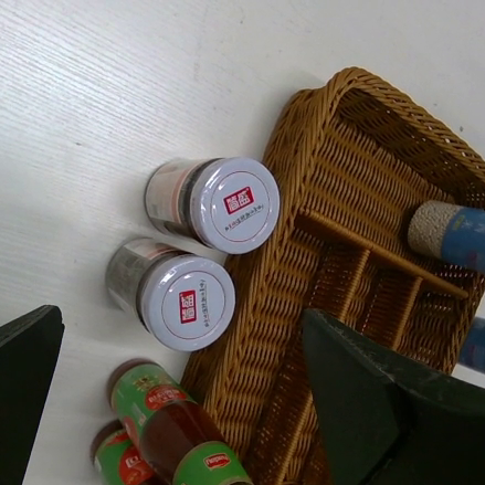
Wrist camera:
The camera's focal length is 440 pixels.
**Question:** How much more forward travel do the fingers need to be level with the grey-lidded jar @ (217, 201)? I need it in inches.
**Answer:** ~4.7 in

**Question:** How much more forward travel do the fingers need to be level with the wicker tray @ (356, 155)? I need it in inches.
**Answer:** ~10.9 in

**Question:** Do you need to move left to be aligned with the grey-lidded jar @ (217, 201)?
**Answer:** No

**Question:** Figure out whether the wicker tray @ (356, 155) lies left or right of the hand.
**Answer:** Right

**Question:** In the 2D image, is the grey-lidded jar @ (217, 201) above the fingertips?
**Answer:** Yes

